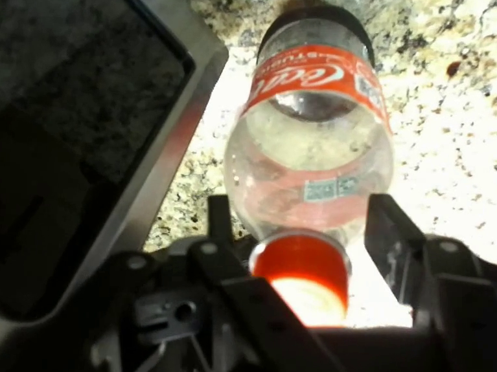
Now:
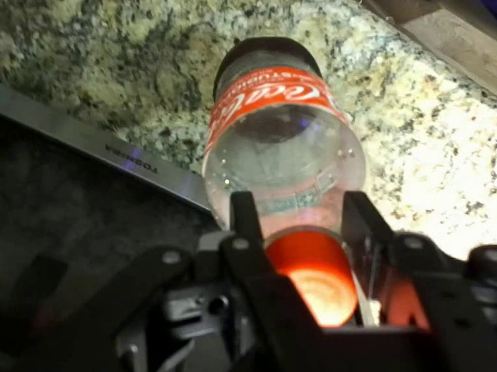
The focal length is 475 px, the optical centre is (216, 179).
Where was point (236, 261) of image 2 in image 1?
on the gripper
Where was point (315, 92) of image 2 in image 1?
moved
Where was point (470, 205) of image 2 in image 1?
[409, 39]
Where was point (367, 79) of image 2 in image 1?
out of view
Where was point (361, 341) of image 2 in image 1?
on the gripper
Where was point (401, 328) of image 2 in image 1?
on the gripper
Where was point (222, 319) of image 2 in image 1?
on the gripper
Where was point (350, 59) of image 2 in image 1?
out of view
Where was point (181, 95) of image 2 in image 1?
out of view
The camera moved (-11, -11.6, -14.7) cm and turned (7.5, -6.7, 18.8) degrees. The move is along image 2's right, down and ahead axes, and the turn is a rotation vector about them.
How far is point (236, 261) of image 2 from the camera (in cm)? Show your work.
In image 1: it moves with the camera, so can't triangulate
Depth: about 11.9 cm
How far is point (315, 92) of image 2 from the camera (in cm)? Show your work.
In image 1: it moved, so can't triangulate
Depth: about 20.7 cm
